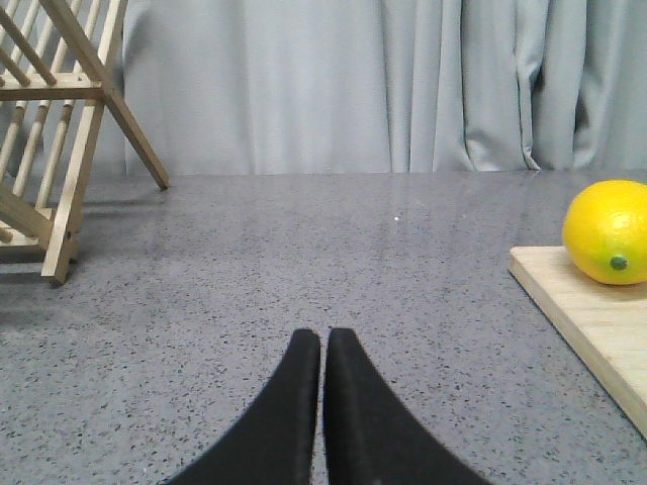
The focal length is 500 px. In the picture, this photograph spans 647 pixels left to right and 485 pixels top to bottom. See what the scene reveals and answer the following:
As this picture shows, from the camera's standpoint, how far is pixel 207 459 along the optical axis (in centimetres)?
6.6

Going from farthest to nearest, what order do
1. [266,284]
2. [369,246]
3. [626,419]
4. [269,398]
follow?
[369,246], [266,284], [626,419], [269,398]

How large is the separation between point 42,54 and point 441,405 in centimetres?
49.8

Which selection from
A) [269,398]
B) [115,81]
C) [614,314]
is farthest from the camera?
[115,81]

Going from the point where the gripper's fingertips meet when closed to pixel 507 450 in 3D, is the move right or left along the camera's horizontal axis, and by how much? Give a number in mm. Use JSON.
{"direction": "right", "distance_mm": 82}

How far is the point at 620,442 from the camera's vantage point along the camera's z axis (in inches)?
8.95

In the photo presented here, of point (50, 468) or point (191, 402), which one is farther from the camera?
point (191, 402)

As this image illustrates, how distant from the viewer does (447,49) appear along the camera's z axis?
64.1cm

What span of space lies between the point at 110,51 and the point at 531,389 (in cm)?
46.4

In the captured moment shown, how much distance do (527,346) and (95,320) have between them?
27.8 cm

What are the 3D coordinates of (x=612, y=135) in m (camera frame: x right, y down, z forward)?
(0.410, -0.123, 0.717)

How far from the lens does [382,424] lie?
7.6 centimetres

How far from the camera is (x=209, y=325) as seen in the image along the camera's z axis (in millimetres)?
328

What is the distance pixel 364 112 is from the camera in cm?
68.4

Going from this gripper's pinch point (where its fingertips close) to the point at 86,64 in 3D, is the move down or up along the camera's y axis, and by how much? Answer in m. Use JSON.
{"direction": "up", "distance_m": 0.167}

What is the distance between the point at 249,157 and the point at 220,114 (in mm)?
70

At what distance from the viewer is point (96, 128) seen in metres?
0.45

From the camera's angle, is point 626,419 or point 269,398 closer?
point 269,398

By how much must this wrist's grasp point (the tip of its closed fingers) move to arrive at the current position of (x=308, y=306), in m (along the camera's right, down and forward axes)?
(-0.010, 0.026, 0.234)

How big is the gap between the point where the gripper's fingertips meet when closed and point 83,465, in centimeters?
16.6

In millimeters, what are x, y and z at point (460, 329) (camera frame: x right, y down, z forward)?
(87, 69, 318)

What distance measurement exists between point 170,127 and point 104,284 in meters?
0.35

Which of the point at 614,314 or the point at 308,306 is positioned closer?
the point at 614,314

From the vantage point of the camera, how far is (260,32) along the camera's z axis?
26.36 inches

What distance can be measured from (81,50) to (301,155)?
0.35m

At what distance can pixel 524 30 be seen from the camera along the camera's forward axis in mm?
628

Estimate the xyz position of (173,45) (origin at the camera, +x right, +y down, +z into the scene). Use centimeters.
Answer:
(-19.5, -22.8, 65.0)
